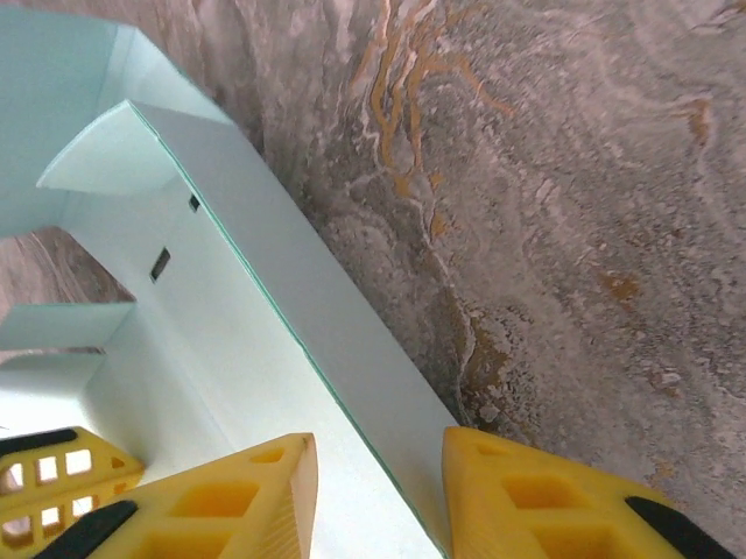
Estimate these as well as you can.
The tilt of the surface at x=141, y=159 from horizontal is 87 deg.
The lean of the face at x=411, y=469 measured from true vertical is 9 deg.
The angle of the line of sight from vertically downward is 30 deg.
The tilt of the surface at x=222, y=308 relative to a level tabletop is 1 deg.
